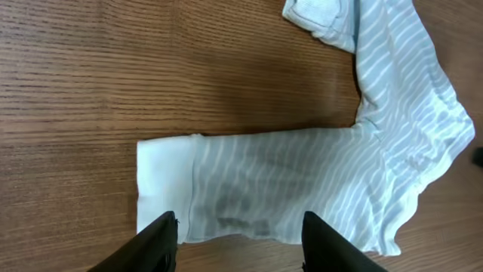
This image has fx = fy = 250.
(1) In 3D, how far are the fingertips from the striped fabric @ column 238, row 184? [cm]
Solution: 9.1 cm
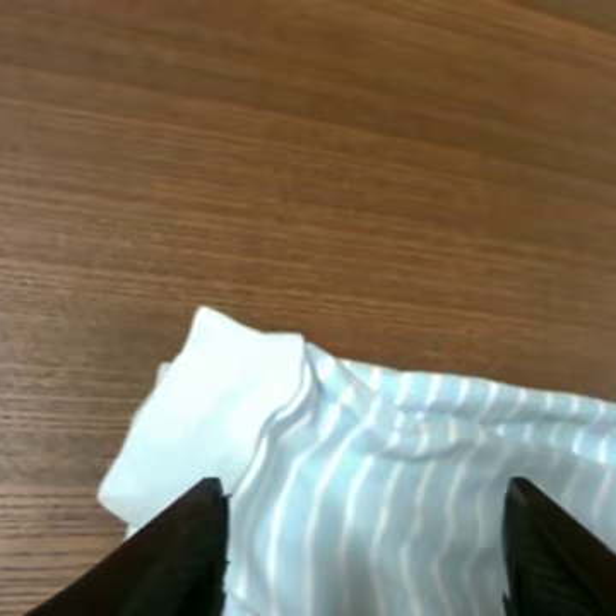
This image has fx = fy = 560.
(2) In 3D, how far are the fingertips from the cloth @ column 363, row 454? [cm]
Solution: 8.1 cm
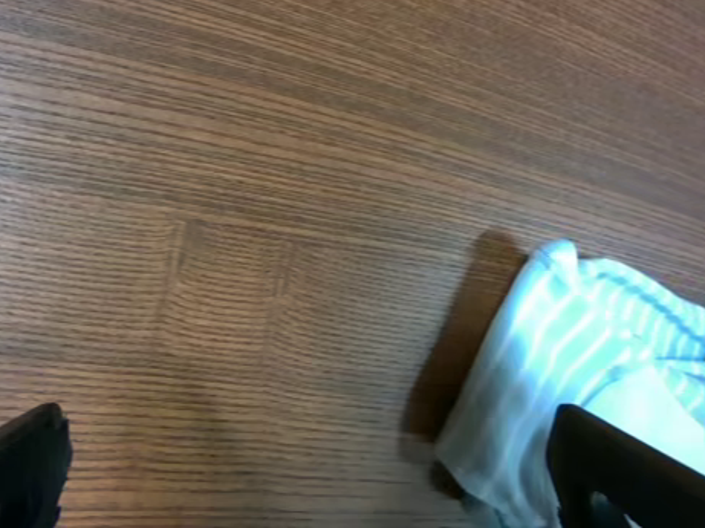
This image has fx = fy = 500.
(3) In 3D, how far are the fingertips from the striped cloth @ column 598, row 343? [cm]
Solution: 13.5 cm
